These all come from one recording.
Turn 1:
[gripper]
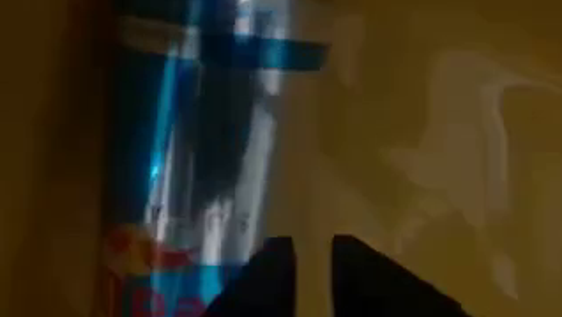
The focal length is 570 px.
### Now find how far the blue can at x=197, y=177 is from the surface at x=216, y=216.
10 mm

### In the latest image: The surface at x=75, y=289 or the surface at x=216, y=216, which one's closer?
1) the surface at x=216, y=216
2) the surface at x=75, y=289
1) the surface at x=216, y=216

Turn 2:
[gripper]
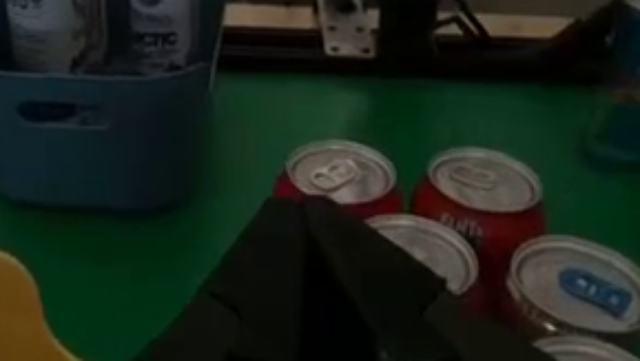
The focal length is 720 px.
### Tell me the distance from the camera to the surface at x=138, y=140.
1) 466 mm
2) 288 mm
1) 466 mm

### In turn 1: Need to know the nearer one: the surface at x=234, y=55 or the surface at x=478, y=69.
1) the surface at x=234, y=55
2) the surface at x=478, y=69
1) the surface at x=234, y=55

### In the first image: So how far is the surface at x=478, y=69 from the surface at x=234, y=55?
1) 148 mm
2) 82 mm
2) 82 mm

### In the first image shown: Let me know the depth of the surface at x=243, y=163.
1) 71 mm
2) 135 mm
2) 135 mm

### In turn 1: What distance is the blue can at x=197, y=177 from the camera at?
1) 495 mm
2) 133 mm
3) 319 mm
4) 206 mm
2) 133 mm

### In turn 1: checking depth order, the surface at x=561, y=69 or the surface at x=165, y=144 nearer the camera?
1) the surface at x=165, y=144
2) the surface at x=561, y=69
1) the surface at x=165, y=144

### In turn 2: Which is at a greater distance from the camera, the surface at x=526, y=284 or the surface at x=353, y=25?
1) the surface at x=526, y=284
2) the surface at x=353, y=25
2) the surface at x=353, y=25

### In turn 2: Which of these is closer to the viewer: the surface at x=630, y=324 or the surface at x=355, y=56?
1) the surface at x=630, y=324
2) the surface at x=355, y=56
1) the surface at x=630, y=324

